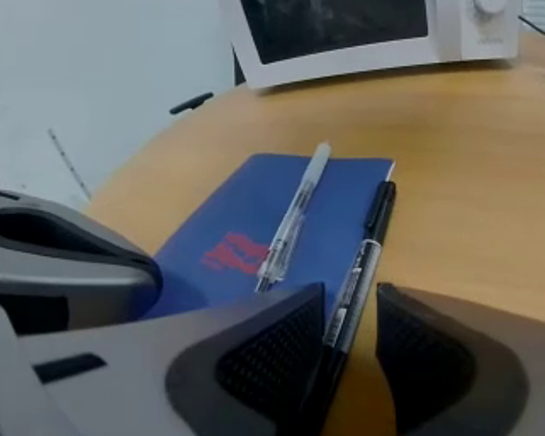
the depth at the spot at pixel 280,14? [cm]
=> 30.1 cm.
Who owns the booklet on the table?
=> The photo can't tell us that.
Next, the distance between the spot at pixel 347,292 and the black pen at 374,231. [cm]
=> 3.6 cm.
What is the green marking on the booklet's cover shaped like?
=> The marking is red, not green.
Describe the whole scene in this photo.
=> A blue booklet with a red marking lies on a light wooden table, with a clear pen on top of it and a black-capped pen along its right edge. A white microwave-like appliance stands at the back of the table, in front of a pale wall. Gripper fingers with dark textured pads reach in from the bottom.
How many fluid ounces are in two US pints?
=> Two US pints equal 32 US fluid ounces.
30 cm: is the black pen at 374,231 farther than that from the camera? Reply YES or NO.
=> NO.
